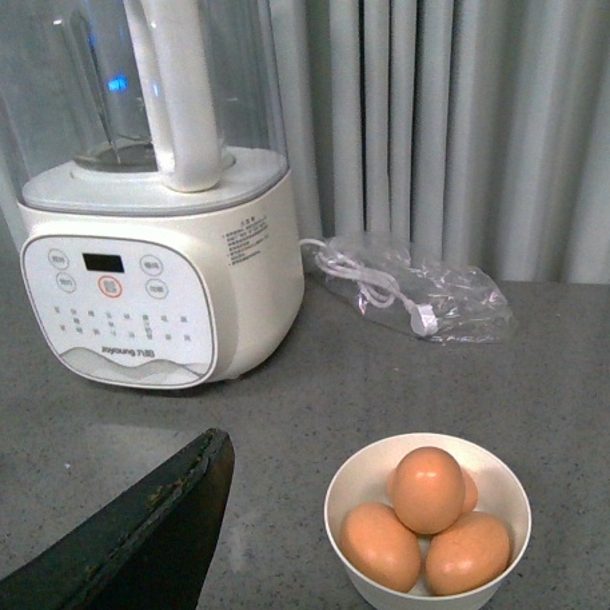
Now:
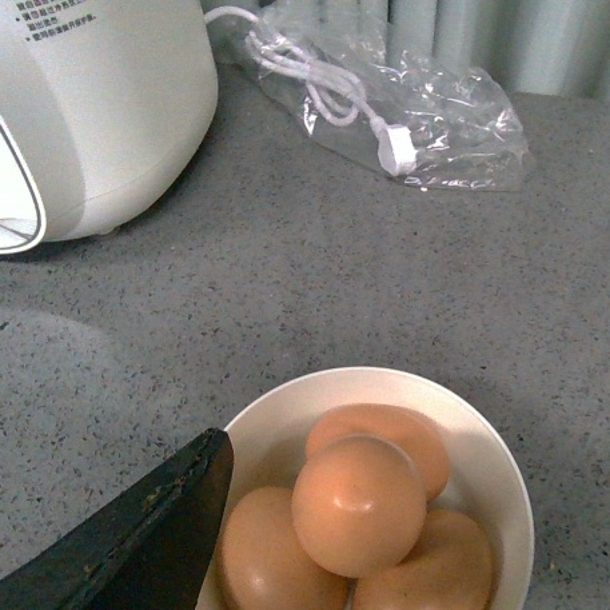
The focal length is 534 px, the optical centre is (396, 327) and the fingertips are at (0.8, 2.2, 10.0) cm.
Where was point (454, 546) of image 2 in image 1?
[484, 521]
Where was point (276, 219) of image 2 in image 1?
[346, 366]
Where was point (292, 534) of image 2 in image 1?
[388, 518]
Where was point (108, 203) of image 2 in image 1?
[246, 355]
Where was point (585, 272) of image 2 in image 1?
[560, 389]
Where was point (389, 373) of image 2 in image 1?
[436, 436]
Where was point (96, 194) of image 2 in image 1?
[241, 349]
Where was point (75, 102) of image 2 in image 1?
[243, 297]
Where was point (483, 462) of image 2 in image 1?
[499, 485]
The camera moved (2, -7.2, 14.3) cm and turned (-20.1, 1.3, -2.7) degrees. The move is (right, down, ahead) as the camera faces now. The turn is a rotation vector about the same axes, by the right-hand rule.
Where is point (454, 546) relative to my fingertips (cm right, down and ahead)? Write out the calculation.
Same point in image 1: (484, 521)
Lens distortion: small
Corrected for the turn = (484, 521) rotated by (20.1, -1.3, 2.7) degrees = (462, 329)
Parallax in y = 329 - 546 = -217 px
Pixels from centre = 329 - 327 = 2 px
Depth = (focal length * move down - pixels from centre * move ahead) / parallax = (534 * (-7.2) - 2 * 14.3) / (-217) = (-3844.8 - 28.6) / (-217) = -3873.4 / (-217) = 17.8 cm
Right of the camera = (x - centre x) * depth / focal length = (454 - 396) * 17.8 / 534 = 1.9 cm
Down from the camera = (y - centre y) * depth / focal length = (546 - 327) * 17.8 / 534 = 7.3 cm
Offset = (right, down, depth) - fingertips = (1.9, 7.3, 17.8) - (0.8, 2.2, 10.0) = (1.1, 5.1, 7.8) cm
Between the fingers? no
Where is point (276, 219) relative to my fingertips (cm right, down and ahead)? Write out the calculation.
Same point in image 1: (346, 366)
Lens distortion: small
Corrected for the turn = (346, 366) rotated by (20.1, -1.3, 2.7) degrees = (334, 172)
Parallax in x = 334 - 276 = 58 px
Pixels from centre = 334 - 396 = -62 px
Depth = (focal length * move right - pixels from centre * move ahead) / parallax = (534 * 2 - (-62) * 14.3) / 58 = (1068 - (-886.6)) / 58 = 1954.6 / 58 = 33.7 cm
Right of the camera = (x - centre x) * depth / focal length = (276 - 396) * 33.7 / 534 = -7.6 cm
Down from the camera = (y - centre y) * depth / focal length = (219 - 327) * 33.7 / 534 = -6.8 cm
Offset = (right, down, depth) - fingertips = (-7.6, -6.8, 33.7) - (0.8, 2.2, 10.0) = (-8.4, -9.0, 23.7) cm
Between the fingers? no
